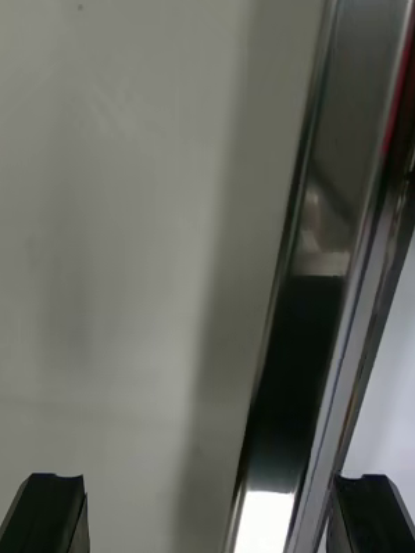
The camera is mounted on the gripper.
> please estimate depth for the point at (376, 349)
about 119 millimeters
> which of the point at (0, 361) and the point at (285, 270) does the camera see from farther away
the point at (0, 361)
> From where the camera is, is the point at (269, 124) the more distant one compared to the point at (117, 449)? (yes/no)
no
